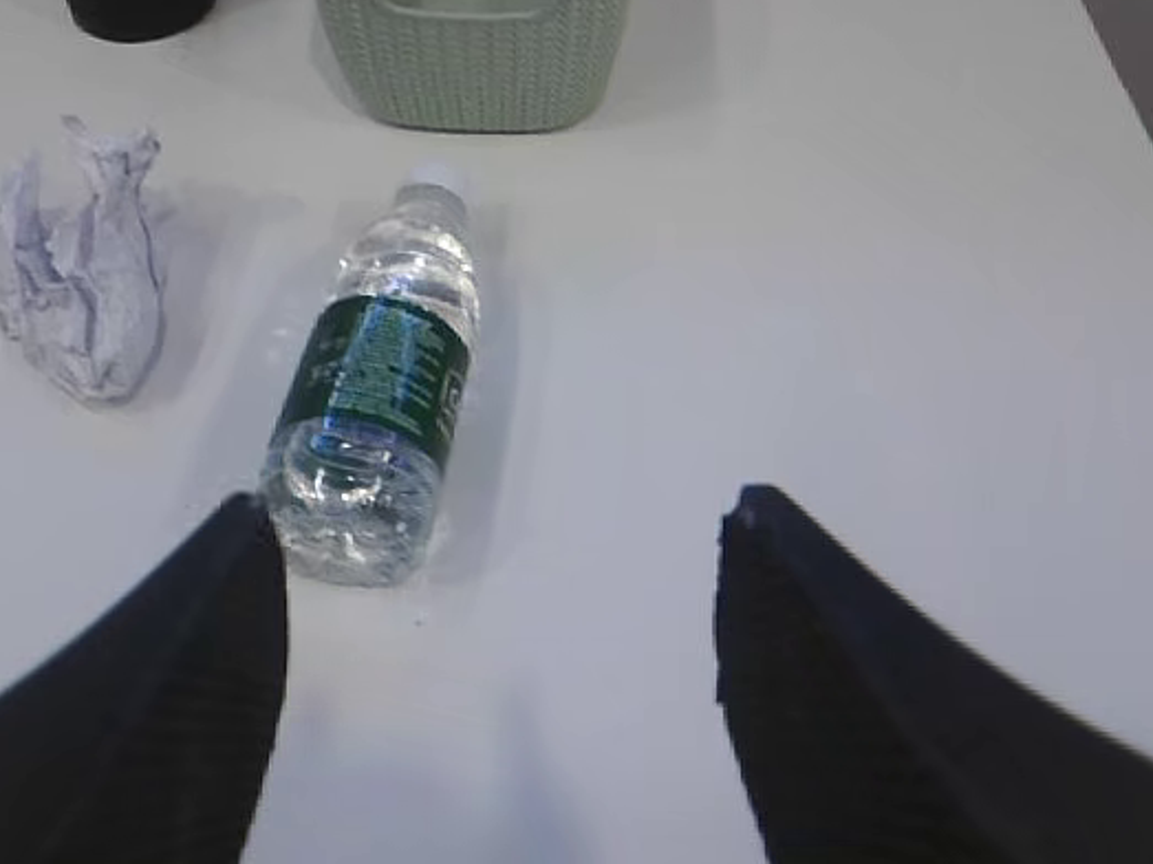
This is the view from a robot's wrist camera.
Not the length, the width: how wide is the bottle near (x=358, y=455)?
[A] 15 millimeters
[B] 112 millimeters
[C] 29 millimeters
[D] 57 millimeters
D
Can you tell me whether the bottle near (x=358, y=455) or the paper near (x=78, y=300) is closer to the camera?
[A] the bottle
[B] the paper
A
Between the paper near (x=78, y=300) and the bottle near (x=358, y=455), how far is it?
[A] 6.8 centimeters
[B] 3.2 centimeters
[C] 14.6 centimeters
C
